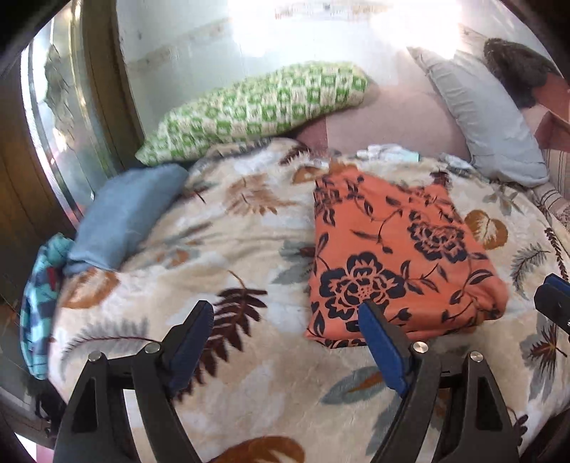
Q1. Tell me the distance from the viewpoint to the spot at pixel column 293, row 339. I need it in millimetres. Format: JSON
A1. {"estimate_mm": 210}

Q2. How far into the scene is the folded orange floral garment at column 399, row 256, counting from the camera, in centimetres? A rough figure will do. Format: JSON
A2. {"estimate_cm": 21}

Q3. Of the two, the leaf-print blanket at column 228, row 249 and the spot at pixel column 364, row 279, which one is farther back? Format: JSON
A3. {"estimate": "leaf-print blanket at column 228, row 249"}

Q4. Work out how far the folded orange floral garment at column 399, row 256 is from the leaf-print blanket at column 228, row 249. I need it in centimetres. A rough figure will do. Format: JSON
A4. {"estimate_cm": 23}

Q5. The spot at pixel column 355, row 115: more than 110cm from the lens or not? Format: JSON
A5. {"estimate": false}

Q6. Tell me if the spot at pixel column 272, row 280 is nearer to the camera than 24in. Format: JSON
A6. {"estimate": true}

